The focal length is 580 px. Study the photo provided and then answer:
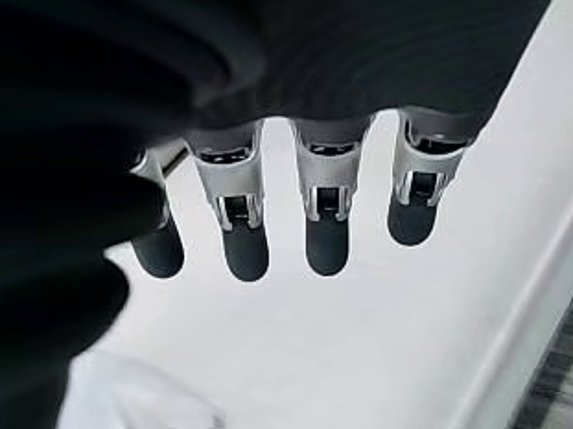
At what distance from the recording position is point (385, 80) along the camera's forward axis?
8.5cm

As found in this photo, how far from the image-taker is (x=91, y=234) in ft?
0.215

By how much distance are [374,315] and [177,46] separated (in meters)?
0.317

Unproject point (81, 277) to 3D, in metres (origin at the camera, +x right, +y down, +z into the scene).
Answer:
(-0.023, 0.007, 0.068)

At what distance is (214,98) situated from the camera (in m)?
0.077

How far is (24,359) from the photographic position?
2.44 inches

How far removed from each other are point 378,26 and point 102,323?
0.049m

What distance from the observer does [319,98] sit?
87mm

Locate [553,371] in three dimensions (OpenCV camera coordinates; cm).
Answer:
(33.6, 19.5, 69.2)

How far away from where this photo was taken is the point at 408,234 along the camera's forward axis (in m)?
0.185

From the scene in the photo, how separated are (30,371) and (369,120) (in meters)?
0.082

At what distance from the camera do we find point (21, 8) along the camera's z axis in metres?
0.052

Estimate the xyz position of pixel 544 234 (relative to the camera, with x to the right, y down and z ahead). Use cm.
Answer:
(16.7, 1.3, 37.0)

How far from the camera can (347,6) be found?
7.0cm

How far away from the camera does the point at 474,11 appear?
73 millimetres

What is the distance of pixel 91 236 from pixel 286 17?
0.033 meters
